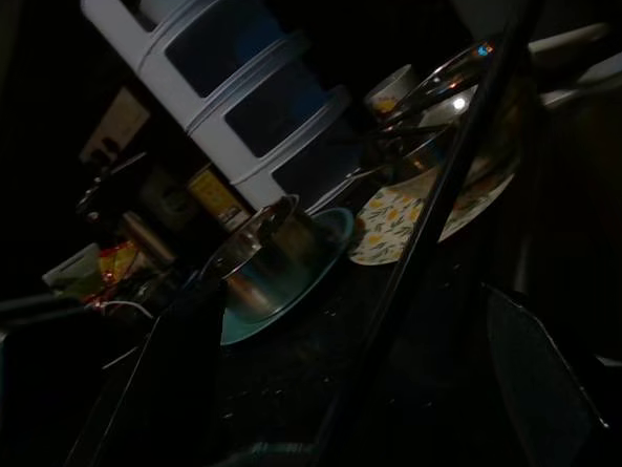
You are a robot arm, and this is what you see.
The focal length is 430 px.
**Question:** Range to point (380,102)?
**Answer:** 0.598 meters

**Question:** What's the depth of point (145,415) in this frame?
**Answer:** 0.069 meters

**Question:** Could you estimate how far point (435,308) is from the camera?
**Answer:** 0.285 meters

